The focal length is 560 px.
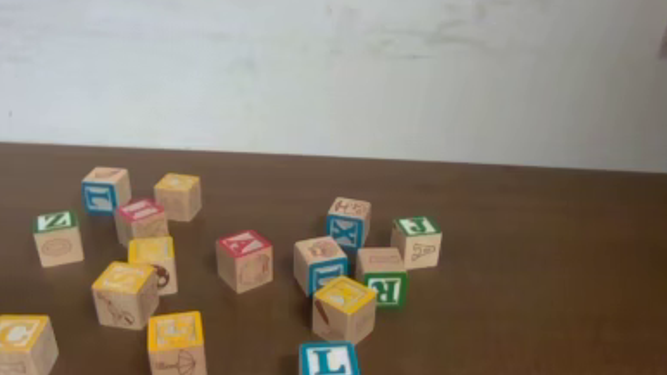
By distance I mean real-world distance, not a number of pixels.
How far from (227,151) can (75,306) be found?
0.294 m

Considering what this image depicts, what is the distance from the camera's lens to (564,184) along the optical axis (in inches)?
23.88

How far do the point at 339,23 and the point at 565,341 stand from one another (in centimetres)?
37.0

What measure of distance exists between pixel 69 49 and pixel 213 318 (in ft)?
1.222

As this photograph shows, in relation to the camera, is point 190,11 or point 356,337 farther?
point 190,11

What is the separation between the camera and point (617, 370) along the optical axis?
1.154 feet

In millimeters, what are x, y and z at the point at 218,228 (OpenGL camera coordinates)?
(-101, -37, -489)

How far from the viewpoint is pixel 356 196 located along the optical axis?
0.558 m

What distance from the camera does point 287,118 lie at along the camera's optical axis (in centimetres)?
62.5

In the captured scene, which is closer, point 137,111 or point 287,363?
point 287,363

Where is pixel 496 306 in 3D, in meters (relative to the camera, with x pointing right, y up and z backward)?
(0.119, -0.087, -0.406)

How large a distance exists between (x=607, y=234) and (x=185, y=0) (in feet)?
1.518

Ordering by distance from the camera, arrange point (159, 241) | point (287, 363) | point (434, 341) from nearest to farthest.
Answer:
point (287, 363)
point (434, 341)
point (159, 241)

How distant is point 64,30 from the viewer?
22.99 inches

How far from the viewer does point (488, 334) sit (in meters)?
0.377

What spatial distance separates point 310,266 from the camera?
39.0cm

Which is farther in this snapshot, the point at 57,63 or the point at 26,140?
the point at 26,140

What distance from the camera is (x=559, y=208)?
0.555 meters

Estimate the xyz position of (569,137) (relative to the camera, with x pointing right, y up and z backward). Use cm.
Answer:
(26.3, 5.5, -63.1)

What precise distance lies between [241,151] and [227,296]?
27.2cm

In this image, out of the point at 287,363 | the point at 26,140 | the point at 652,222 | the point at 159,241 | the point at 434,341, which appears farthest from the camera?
the point at 26,140

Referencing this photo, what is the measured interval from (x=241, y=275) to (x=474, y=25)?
0.356 m

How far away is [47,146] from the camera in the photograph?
0.637 m
